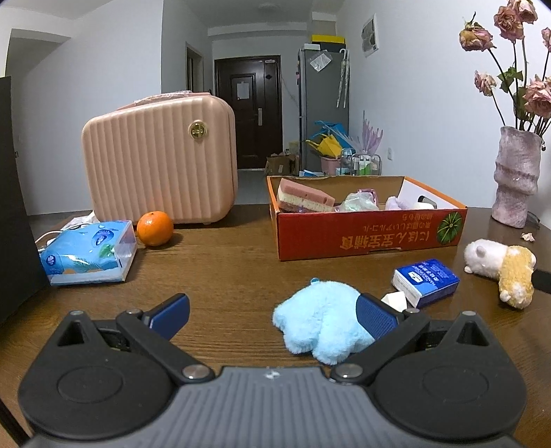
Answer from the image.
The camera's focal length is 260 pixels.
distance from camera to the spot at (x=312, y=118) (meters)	2.78
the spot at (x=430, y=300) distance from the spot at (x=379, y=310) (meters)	0.20
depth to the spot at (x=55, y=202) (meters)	2.63
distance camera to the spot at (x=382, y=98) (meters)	1.77
